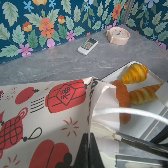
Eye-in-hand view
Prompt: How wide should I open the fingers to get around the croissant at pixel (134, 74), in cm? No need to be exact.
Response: That'd be about 7 cm.

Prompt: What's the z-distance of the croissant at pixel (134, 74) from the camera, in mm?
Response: I'd say 360 mm.

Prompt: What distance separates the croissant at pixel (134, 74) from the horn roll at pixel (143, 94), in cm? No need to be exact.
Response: It comes to 8 cm.

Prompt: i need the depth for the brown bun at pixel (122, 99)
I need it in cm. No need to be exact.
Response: Estimated at 29 cm.

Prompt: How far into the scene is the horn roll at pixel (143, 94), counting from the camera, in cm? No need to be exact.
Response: About 32 cm from the camera.

